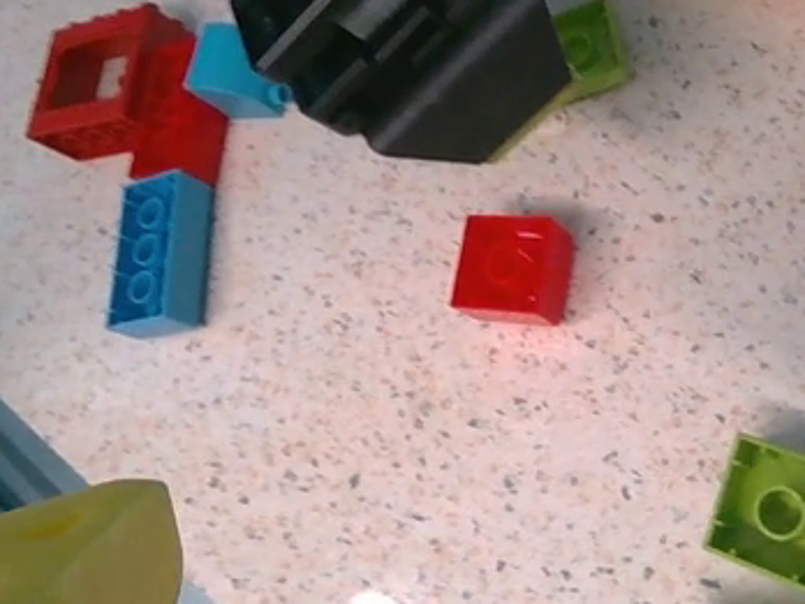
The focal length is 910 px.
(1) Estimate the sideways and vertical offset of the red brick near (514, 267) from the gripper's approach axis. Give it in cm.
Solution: 0.4 cm to the right; 7.8 cm down
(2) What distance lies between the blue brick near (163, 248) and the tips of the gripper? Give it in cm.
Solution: 30.3 cm
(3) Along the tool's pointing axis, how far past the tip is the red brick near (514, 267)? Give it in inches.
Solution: 7.0 in
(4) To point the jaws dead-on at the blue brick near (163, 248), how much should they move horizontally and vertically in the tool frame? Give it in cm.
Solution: 13.6 cm to the left; 11.1 cm down
